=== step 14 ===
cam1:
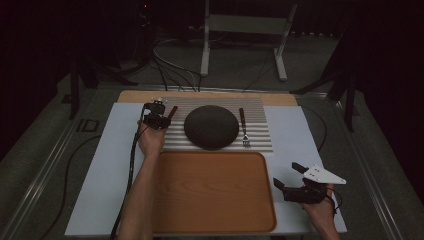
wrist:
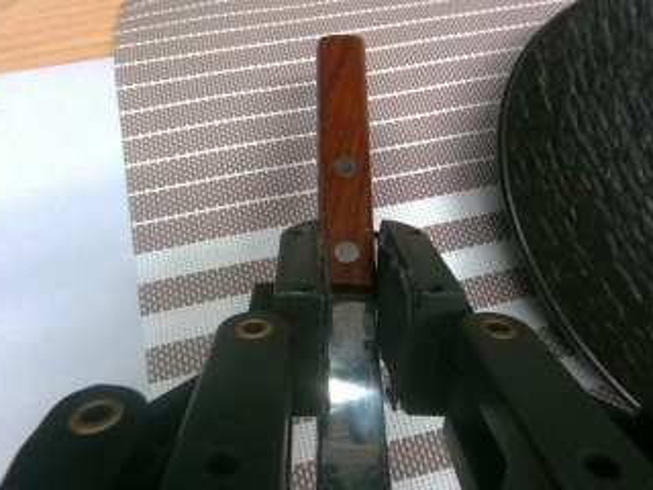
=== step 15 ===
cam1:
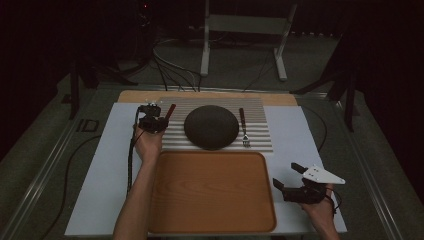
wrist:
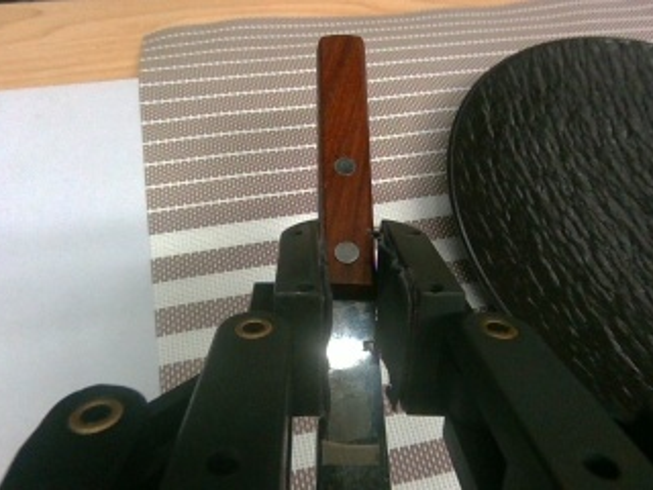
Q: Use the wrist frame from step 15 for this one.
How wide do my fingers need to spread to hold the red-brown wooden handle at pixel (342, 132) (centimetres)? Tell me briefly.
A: Something like 1.3 centimetres.
